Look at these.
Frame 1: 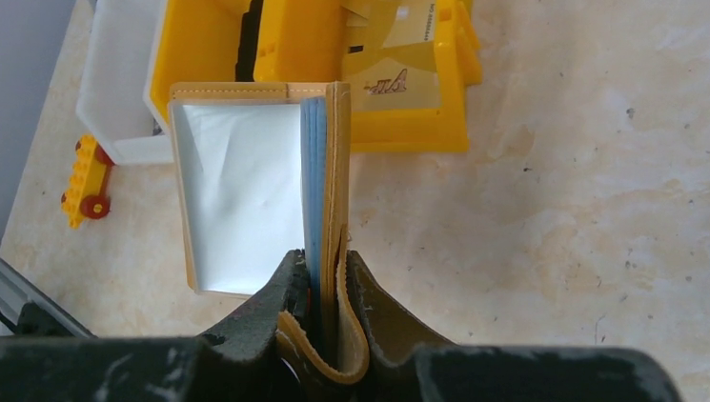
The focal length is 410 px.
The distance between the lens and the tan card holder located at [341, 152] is 9.8cm.
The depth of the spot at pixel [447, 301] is 26.1cm.
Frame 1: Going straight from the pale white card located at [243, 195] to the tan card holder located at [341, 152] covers 9.3cm.
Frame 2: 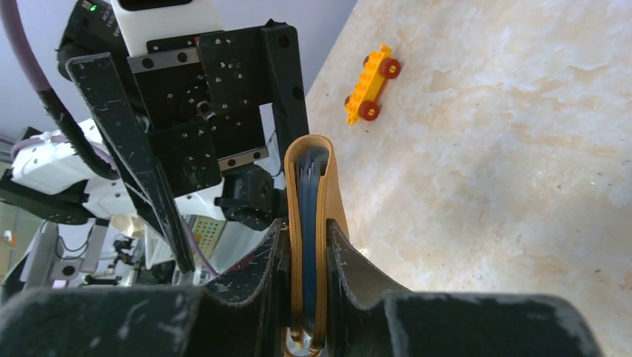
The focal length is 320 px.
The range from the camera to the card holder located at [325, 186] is 12.0cm.
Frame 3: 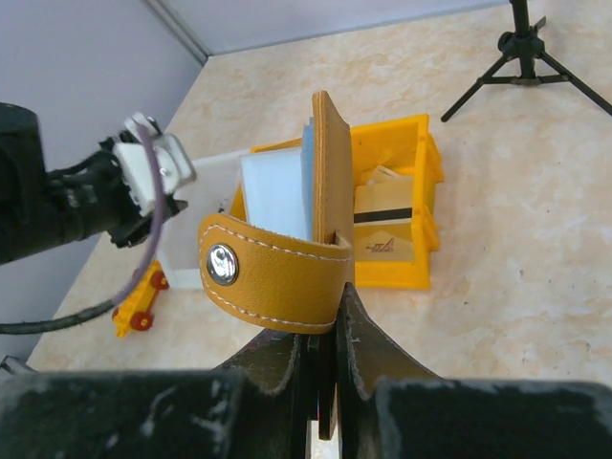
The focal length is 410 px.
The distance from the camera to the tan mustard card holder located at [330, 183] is 11.9cm.
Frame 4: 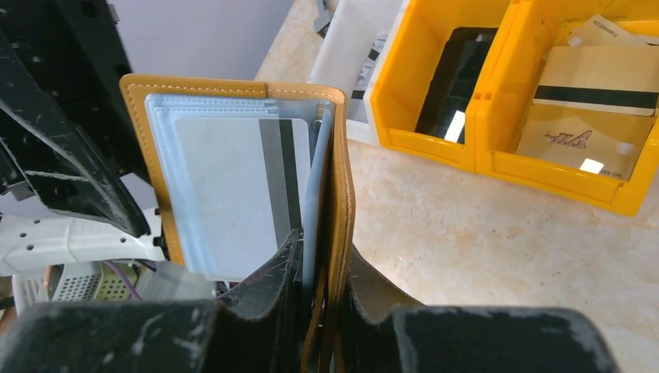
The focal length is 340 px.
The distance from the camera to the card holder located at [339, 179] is 9.5cm.
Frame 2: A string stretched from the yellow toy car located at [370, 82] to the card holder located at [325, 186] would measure 36.6cm.
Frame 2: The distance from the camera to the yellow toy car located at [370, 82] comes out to 45.1cm.
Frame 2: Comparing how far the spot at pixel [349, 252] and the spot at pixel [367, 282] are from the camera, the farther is the spot at pixel [349, 252].
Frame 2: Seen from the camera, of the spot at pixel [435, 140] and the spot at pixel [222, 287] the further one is the spot at pixel [435, 140].
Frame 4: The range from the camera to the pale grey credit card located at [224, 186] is 15.0cm.
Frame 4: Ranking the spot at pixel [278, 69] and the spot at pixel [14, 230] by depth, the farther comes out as the spot at pixel [278, 69].
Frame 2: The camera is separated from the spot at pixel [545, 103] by 26.9cm.
